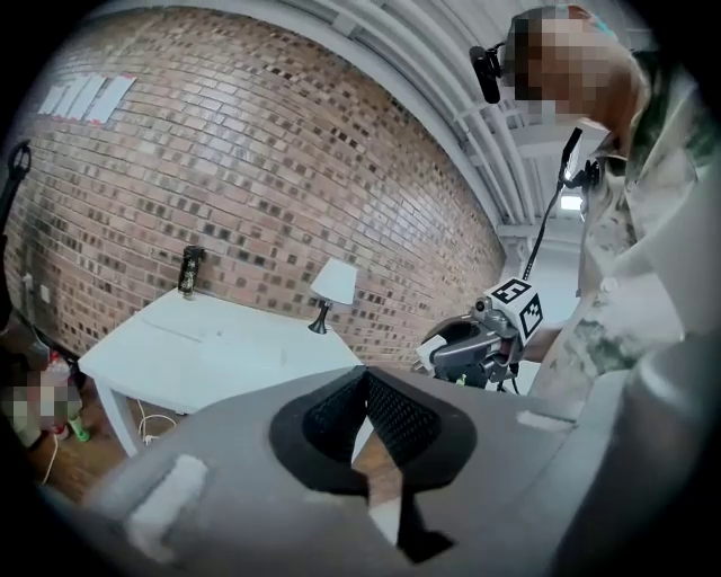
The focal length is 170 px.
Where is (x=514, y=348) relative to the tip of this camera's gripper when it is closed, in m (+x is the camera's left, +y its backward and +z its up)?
(-0.208, -0.076, -0.037)

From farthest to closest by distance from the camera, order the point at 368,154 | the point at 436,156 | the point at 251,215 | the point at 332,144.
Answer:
the point at 436,156 > the point at 368,154 > the point at 332,144 > the point at 251,215

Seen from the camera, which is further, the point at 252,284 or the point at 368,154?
the point at 368,154

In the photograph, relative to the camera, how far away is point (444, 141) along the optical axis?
1.121 meters

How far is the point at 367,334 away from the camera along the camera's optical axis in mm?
1137

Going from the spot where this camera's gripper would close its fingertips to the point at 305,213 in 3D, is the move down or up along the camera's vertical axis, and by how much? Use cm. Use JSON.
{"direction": "up", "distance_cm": 40.4}

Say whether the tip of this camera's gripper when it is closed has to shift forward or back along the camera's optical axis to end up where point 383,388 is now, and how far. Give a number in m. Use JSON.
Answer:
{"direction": "back", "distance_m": 0.030}

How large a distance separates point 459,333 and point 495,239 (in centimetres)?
248.7

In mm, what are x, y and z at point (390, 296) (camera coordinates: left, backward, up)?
(-193, -1164, -81)

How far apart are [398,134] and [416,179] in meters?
0.337

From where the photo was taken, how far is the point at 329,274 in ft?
2.464

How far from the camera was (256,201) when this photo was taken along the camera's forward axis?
644 mm

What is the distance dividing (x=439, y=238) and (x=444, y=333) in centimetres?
125.5

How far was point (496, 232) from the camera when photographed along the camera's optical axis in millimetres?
1943

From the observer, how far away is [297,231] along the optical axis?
2.533 feet

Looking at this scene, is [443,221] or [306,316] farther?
[443,221]

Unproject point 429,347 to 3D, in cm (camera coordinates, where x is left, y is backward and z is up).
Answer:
(-9.5, -22.3, -8.8)

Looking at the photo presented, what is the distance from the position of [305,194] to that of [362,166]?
375 mm

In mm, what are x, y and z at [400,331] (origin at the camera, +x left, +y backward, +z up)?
(-301, -1304, -371)

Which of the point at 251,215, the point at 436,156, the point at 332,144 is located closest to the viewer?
the point at 251,215

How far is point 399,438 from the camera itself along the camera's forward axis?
63mm

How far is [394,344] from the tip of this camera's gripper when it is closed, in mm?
1291

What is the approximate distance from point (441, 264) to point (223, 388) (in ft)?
5.035

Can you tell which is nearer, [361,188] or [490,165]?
[361,188]

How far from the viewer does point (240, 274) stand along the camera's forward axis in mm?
679

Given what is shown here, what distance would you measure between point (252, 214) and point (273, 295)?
15.48 inches

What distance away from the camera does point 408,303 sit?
1.275 m
